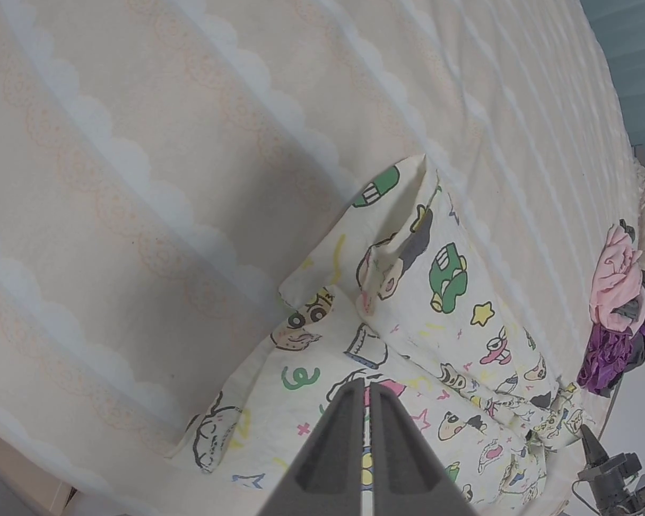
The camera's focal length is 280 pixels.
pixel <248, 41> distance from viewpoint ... 12.6 cm
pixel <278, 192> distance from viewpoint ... 14.2 cm
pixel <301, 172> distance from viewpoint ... 14.6 cm
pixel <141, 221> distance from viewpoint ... 11.8 cm
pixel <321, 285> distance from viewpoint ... 15.4 cm
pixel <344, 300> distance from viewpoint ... 14.1 cm
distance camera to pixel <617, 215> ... 47.6 cm
